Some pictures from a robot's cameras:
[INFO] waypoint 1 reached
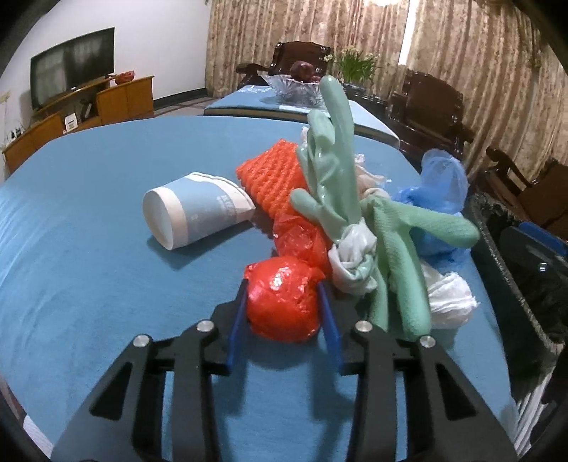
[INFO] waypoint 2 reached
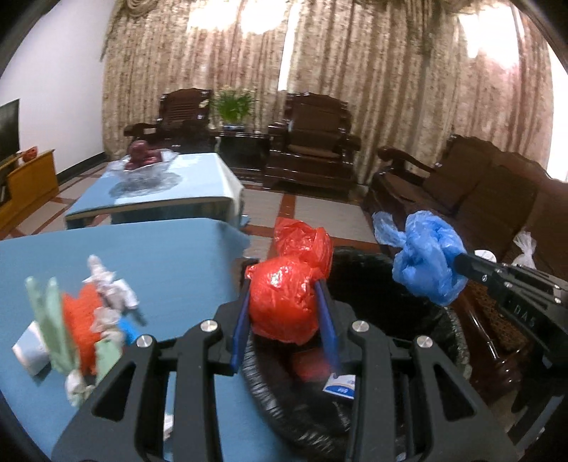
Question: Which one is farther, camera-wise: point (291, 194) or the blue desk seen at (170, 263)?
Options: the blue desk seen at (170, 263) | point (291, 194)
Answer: point (291, 194)

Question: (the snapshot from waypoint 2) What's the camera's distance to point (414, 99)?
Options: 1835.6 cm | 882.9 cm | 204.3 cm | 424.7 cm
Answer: 204.3 cm

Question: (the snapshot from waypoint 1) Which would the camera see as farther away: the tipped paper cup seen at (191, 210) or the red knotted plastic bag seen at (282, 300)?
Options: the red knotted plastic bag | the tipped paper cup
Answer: the tipped paper cup

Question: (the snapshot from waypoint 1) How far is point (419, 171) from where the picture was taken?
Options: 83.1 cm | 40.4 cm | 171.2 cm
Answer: 171.2 cm

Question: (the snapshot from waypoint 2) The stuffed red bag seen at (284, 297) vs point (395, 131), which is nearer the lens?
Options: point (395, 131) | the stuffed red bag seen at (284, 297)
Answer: the stuffed red bag seen at (284, 297)

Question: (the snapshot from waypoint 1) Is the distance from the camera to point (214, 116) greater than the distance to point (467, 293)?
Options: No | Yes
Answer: Yes

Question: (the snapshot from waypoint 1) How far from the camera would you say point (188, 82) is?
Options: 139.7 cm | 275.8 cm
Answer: 275.8 cm

